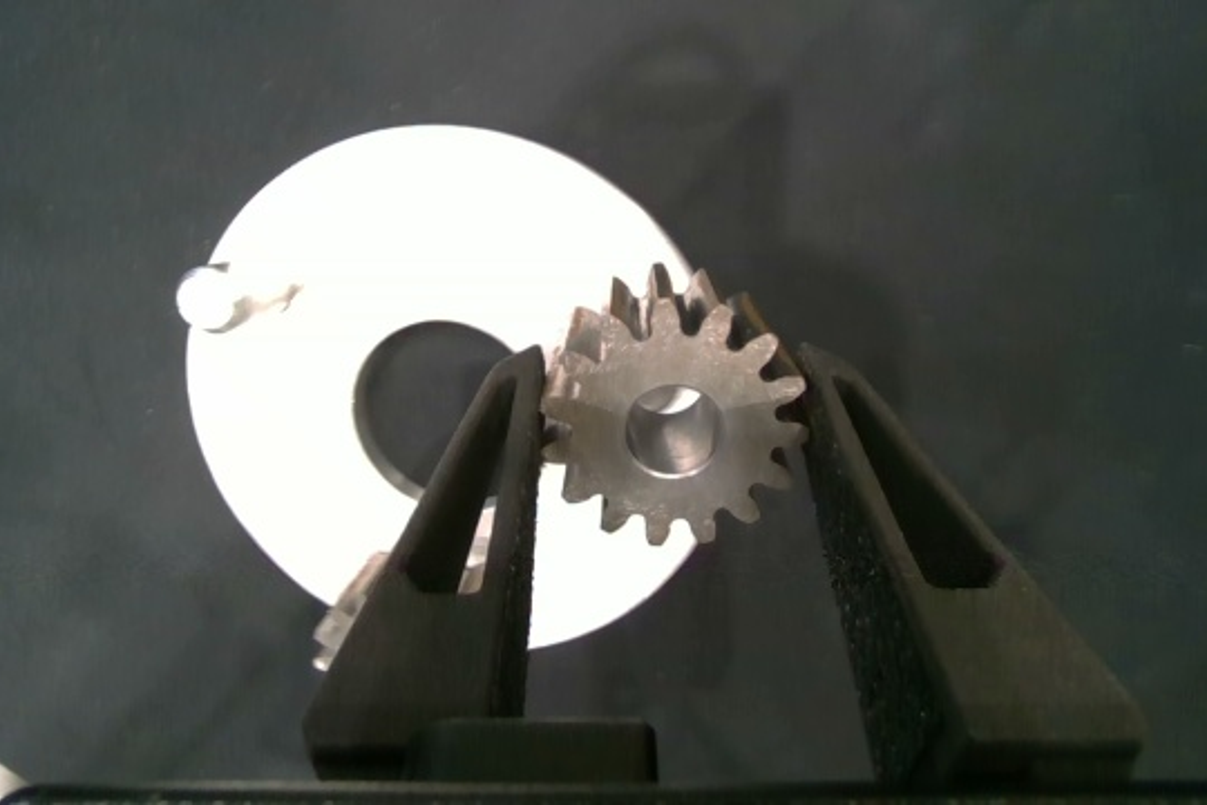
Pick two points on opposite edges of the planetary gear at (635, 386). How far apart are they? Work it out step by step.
True size ≈ 3.7 cm
Edge pixels: (570, 327), (749, 489)
Size in pixels = sqrt((749 - 570)^2 + (489 - 327)^2) = 241 px
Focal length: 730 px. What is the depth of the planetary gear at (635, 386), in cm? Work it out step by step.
Depth = focal length * true size / size in pixels = 730 * 3.7 / 241 = 11.2 cm
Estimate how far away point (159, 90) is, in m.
0.170
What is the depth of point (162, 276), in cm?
18.5
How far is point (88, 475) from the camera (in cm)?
20.8
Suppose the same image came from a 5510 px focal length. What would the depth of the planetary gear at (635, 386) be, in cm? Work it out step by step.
Depth = focal length * true size / size in pixels = 5510 * 3.7 / 241 = 84.6 cm
